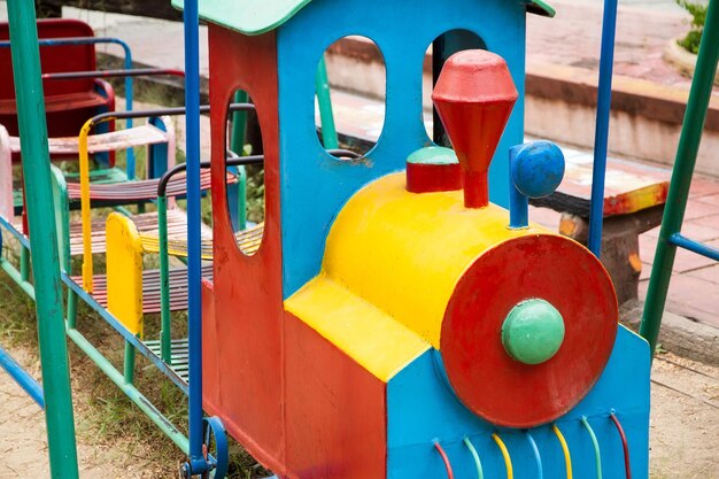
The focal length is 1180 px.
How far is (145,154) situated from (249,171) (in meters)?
0.64

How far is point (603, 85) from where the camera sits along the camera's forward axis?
2627 mm

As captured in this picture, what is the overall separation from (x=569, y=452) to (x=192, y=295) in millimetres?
889

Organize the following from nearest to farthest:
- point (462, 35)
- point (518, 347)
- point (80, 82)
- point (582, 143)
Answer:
point (518, 347)
point (462, 35)
point (80, 82)
point (582, 143)

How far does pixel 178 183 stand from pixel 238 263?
1.68 metres

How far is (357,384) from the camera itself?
7.95ft

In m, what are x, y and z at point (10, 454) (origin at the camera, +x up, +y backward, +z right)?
(-0.70, -3.81, -1.13)

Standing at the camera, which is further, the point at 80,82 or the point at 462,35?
the point at 80,82

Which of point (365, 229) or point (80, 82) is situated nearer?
point (365, 229)

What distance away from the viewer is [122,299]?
376 cm

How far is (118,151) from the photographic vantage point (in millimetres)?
7070

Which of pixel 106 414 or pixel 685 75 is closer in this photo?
pixel 106 414

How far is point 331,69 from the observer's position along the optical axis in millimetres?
9250

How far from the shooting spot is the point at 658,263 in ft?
12.2

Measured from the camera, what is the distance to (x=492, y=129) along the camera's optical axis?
235 centimetres

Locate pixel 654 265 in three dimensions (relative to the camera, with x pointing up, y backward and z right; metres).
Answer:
(-0.08, -3.75, 0.94)

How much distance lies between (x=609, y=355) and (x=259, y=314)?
878 millimetres

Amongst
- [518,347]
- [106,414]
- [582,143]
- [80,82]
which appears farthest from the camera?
[582,143]

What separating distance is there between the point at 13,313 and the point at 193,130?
8.89 ft

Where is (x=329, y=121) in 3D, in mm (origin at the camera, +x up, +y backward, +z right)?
(444, -4410, -114)

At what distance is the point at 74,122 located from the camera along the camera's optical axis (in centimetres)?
564

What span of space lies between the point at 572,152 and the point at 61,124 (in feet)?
7.88

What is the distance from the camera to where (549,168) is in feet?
7.27
